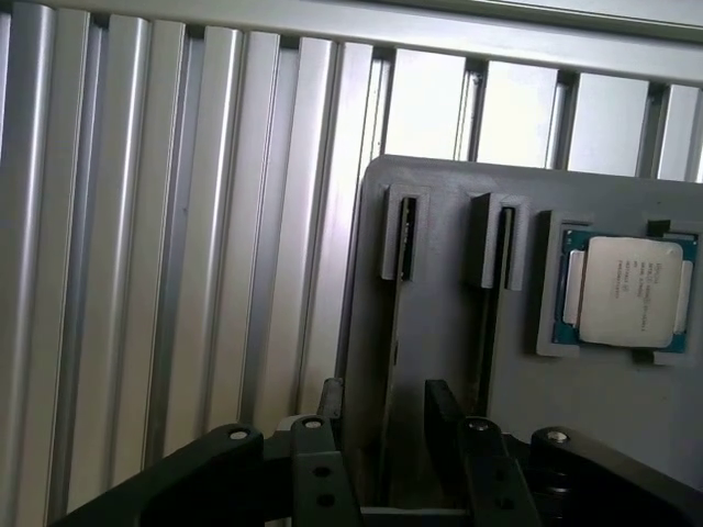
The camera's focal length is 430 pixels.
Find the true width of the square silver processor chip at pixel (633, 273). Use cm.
3.8
